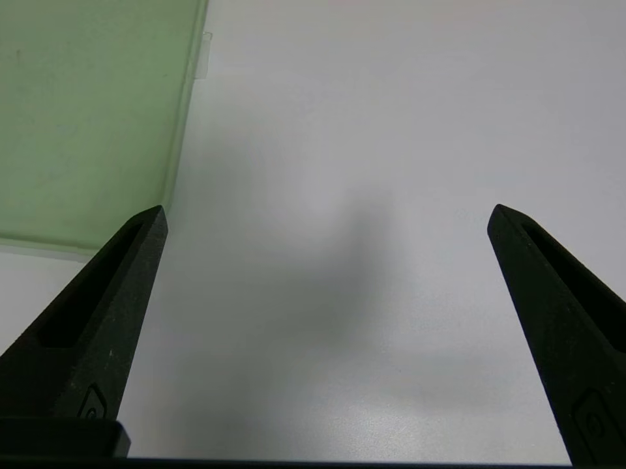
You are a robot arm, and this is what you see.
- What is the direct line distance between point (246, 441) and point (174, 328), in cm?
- About 7 centimeters.
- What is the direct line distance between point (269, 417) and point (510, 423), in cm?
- About 12 centimeters.
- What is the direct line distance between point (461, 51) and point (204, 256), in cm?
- About 19 centimeters.
